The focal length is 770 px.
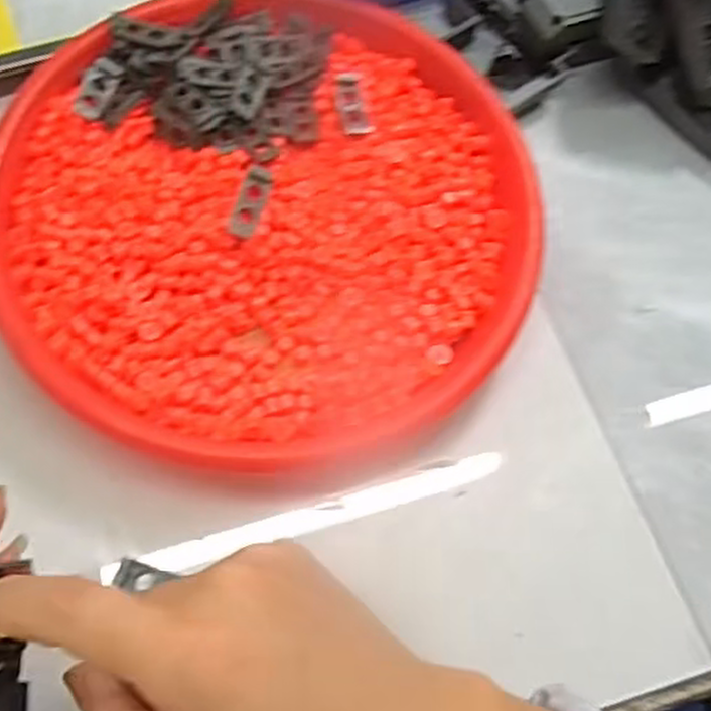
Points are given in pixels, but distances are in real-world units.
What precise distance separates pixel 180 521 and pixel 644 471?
20.3 cm

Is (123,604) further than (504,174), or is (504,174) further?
(504,174)

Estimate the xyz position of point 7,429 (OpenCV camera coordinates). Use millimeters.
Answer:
(-153, 33, 326)

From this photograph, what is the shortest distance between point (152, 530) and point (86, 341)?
0.085m

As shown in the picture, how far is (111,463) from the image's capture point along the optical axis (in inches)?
12.92

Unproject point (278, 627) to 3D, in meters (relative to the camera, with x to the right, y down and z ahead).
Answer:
(-0.021, 0.071, 0.203)

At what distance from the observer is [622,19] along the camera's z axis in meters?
0.389

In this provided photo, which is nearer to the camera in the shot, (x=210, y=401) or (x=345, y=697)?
(x=345, y=697)

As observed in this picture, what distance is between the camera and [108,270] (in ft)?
1.106

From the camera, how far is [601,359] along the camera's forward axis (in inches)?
14.71

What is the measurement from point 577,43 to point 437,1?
8.3 cm

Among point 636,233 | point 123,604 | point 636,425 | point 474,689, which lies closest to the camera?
point 123,604

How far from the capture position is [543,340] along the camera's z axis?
377 millimetres

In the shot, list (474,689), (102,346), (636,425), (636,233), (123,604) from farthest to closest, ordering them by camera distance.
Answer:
(636,233), (636,425), (102,346), (474,689), (123,604)

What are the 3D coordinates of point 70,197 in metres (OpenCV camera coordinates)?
(-0.132, -0.073, 0.344)

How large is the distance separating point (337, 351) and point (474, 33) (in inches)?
8.52

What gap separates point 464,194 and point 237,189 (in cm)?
10.8

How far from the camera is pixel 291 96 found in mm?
390

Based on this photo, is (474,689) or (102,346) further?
(102,346)

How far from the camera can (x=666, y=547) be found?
0.343 metres

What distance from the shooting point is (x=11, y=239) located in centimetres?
33.3

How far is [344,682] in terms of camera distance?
205 mm

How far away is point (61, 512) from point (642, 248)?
304 mm
